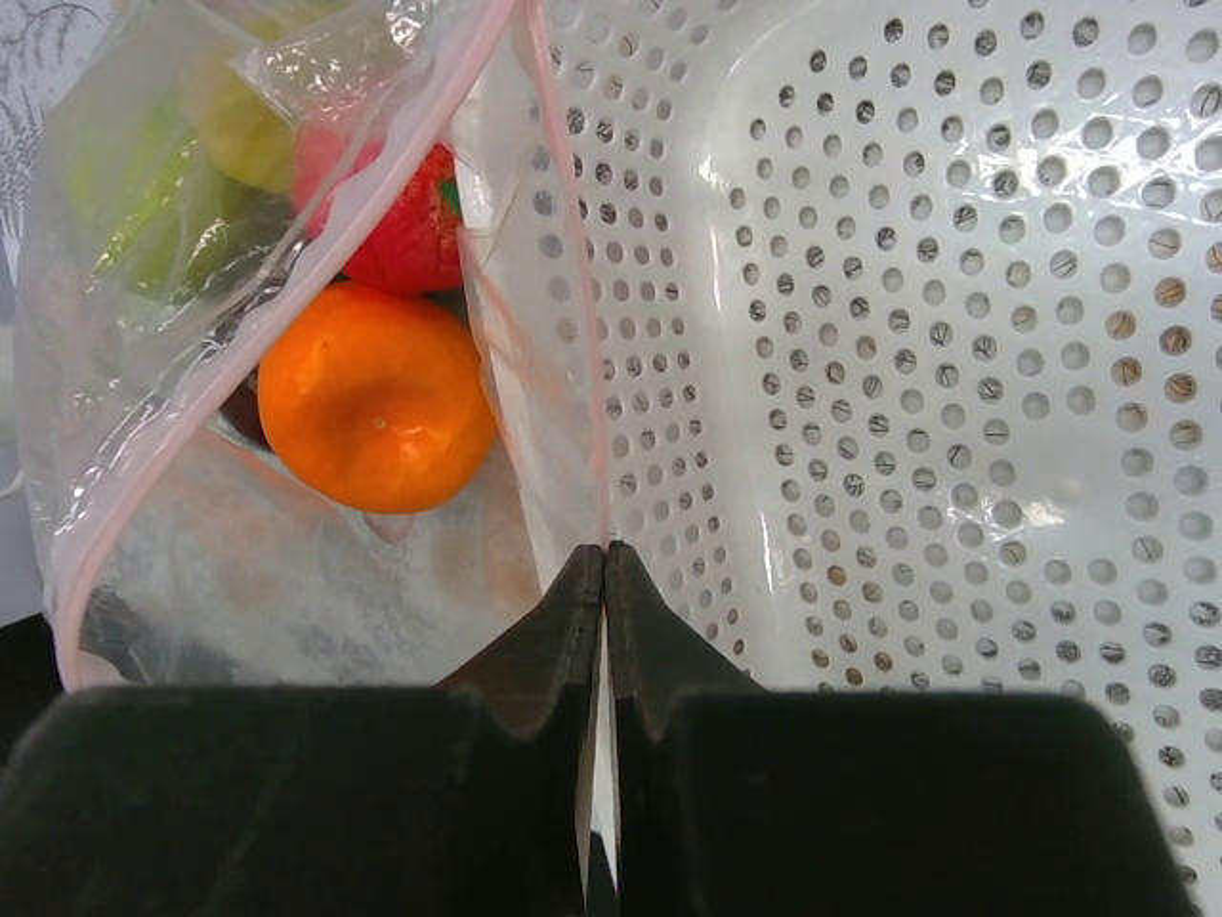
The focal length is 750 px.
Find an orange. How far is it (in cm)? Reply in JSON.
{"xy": [375, 411], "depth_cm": 25.6}
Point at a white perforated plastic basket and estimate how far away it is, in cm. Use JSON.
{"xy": [905, 239], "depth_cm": 21.2}
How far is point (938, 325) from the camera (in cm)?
21.5
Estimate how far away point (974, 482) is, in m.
0.22
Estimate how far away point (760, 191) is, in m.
0.23
